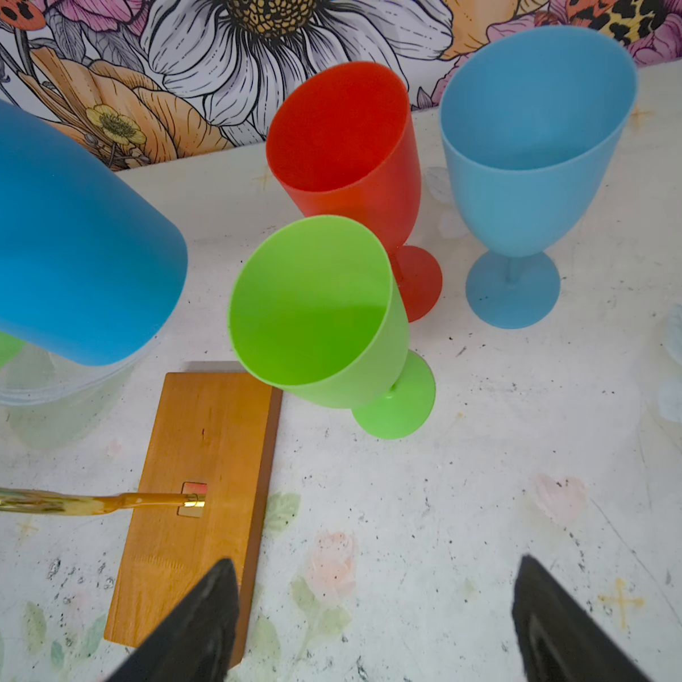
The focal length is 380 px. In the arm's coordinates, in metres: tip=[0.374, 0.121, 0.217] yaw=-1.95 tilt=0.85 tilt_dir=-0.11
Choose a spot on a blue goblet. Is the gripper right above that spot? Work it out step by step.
Blue goblet: pixel (535, 107)
Going straight down, the gripper lands at: (452, 529)
Error right in the picture ≈ 0.074 m
Error up in the picture ≈ 0.214 m
Picture right, in the arm's axes = (cos(yaw), sin(yaw)) = (cos(-1.95), sin(-1.95)) = (-0.370, -0.929)
Picture up, in the arm's axes = (-sin(yaw), cos(yaw)) = (0.929, -0.370)
Move = error right × picture right + error up × picture up = 0.074 × (-0.370, -0.929) + 0.214 × (0.929, -0.370) = (0.171, -0.148) m
Goal = tip + move = (0.374, 0.121) + (0.171, -0.148) = (0.545, -0.027) m
Length of the move = √(0.171² + (-0.148)²) = 0.226 m
Lined up (within 0.02 m)? 0.226 ≥ 0.02, so no
